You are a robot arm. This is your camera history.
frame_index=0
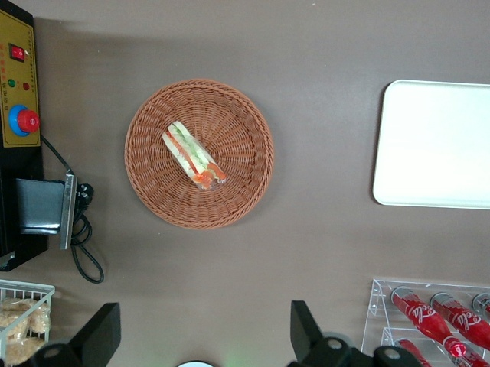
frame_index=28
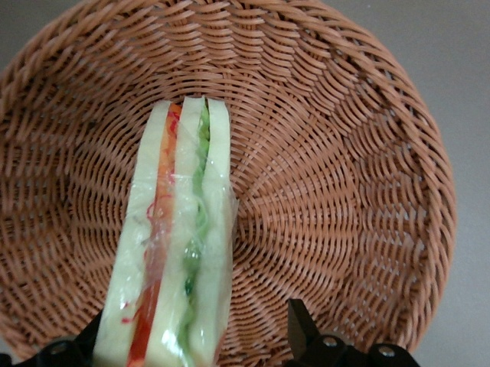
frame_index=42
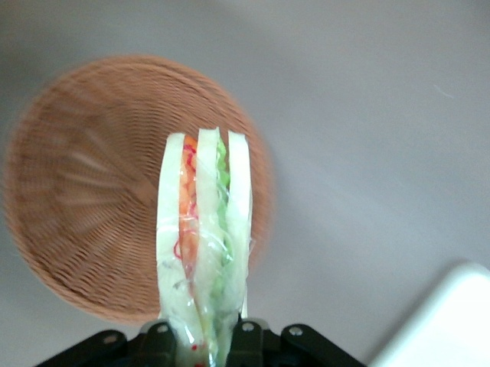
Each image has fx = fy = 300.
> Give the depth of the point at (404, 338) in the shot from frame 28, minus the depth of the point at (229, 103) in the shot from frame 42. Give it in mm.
-131 millimeters
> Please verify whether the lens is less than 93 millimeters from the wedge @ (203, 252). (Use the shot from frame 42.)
no
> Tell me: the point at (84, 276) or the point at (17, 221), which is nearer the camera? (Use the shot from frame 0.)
the point at (17, 221)
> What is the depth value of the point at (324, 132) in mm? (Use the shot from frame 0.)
614 millimeters
